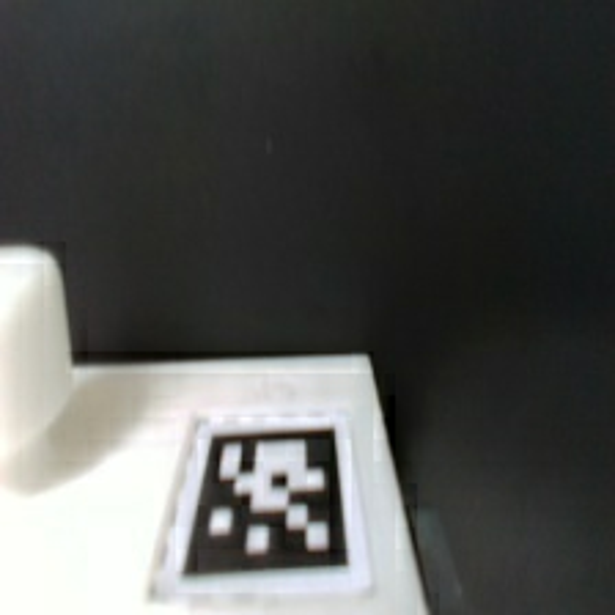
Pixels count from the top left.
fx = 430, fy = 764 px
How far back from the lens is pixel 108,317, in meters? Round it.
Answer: Approx. 0.09m
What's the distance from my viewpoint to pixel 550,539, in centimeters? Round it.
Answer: Approx. 9cm
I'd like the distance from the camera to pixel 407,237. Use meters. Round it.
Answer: Approx. 0.08m
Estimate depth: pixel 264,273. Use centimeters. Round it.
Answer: Approx. 8cm
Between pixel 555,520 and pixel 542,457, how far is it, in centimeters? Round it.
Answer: Approx. 1cm
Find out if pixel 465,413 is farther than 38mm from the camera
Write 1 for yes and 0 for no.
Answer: 1
